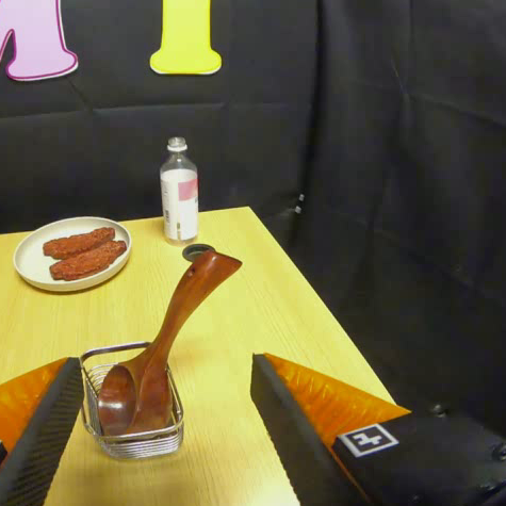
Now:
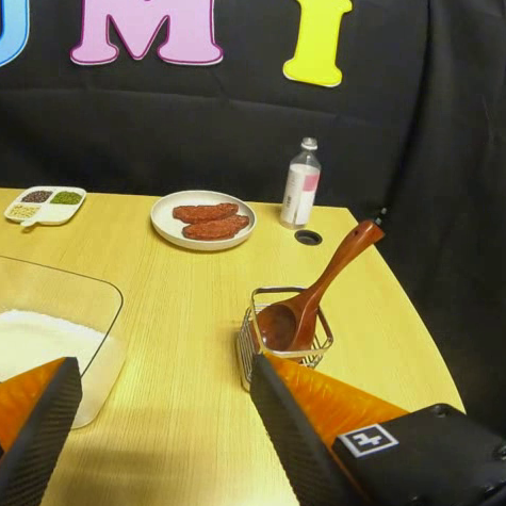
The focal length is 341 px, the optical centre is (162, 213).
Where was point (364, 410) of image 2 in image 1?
on the gripper
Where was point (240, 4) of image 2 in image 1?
[92, 1]
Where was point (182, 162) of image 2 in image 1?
[60, 186]
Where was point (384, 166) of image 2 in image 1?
[291, 151]
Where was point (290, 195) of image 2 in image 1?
[167, 208]
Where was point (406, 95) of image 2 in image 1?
[302, 68]
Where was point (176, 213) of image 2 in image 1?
[46, 249]
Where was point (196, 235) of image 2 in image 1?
[63, 274]
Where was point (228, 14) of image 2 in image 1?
[79, 14]
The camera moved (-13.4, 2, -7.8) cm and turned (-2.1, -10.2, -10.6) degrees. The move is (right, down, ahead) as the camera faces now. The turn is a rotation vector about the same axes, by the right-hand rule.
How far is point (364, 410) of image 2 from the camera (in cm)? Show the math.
In image 1: it moves with the camera, so can't triangulate
Depth ≈ 7.6 cm
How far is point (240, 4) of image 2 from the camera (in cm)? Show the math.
In image 1: (92, 1)
Lens distortion: too large to triangulate
Depth ≈ 63.1 cm
